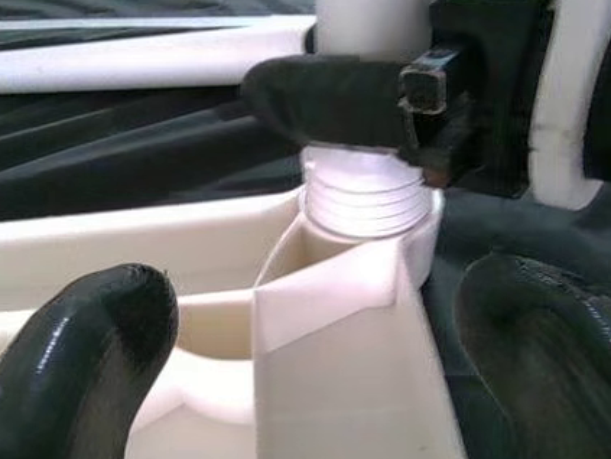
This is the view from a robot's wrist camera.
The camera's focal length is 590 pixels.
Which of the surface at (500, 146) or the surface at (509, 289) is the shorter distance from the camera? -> The surface at (509, 289) is closer to the camera.
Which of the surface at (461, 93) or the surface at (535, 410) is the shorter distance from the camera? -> The surface at (535, 410) is closer to the camera.
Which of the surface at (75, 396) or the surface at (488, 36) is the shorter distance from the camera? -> The surface at (75, 396) is closer to the camera.
